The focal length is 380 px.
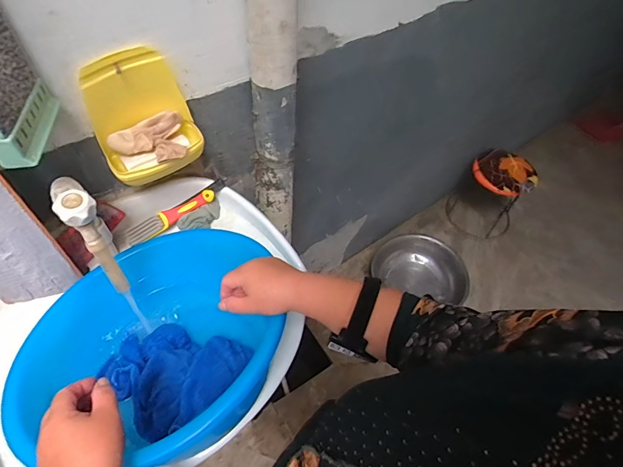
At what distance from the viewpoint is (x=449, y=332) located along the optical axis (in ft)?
1.200

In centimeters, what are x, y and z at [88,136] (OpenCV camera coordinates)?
(-32.8, -14.3, 56.8)

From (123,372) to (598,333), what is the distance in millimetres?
610

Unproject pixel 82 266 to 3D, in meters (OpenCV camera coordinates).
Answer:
(-0.374, 0.053, 0.632)

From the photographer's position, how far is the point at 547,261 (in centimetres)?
150.1

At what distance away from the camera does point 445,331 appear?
36.9cm

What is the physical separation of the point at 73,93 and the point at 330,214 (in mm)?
778

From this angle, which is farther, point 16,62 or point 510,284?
point 510,284

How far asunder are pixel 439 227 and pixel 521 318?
1.435m

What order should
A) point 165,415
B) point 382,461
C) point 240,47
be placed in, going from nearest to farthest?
point 382,461
point 165,415
point 240,47

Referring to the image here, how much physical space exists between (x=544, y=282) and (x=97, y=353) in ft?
4.993

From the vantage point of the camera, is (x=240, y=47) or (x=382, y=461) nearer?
(x=382, y=461)

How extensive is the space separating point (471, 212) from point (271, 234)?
4.189 feet

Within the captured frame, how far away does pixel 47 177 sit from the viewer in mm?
568

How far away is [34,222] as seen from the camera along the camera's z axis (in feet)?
1.651

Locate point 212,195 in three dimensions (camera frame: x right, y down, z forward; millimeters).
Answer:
(-177, -68, 693)

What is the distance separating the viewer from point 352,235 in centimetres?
142.0

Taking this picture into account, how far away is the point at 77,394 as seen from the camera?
0.400m

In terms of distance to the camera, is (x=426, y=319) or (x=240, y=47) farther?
(x=240, y=47)

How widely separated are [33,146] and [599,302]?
184.6 cm

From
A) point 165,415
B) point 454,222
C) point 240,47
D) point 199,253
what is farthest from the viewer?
point 454,222

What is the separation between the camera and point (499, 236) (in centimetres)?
161.9

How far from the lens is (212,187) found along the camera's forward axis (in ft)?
2.339
